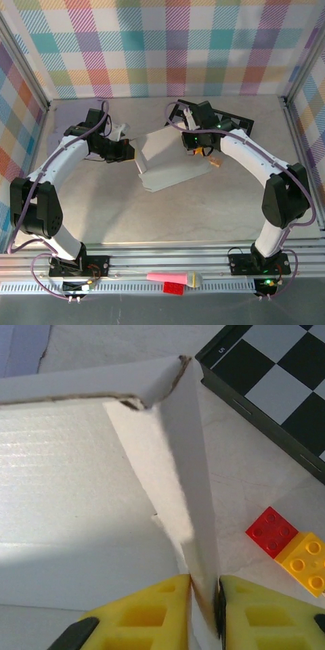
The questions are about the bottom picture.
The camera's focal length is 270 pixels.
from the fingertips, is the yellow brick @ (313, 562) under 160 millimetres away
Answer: yes
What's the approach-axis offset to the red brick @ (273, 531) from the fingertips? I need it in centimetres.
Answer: Around 11.7 centimetres forward.
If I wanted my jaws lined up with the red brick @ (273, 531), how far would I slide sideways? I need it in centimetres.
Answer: Approximately 5.8 centimetres right.
